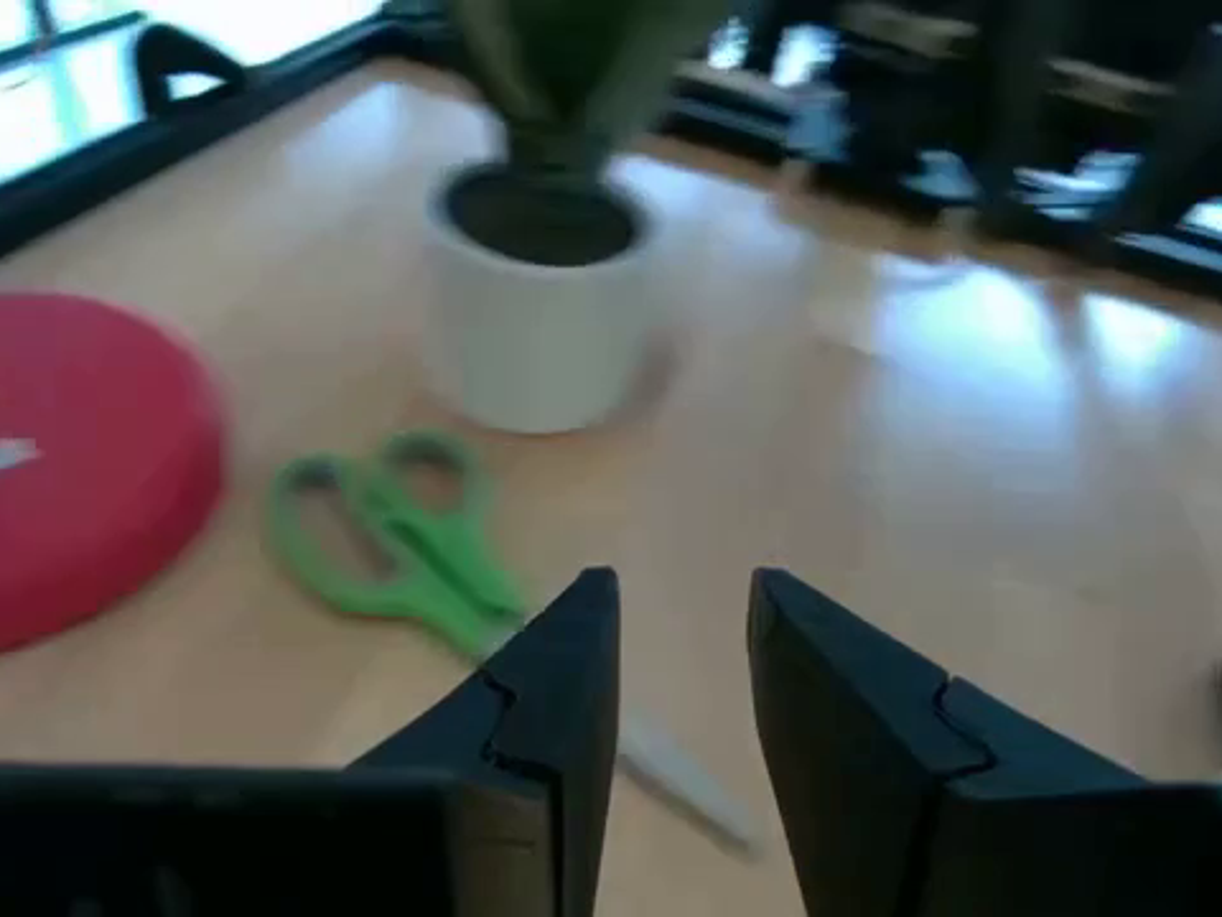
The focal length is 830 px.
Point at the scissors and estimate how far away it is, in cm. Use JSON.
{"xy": [446, 589], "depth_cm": 26.2}
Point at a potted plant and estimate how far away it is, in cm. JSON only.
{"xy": [543, 322], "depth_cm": 29.2}
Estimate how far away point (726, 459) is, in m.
0.341
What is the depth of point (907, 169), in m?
0.525
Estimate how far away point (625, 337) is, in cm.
32.0
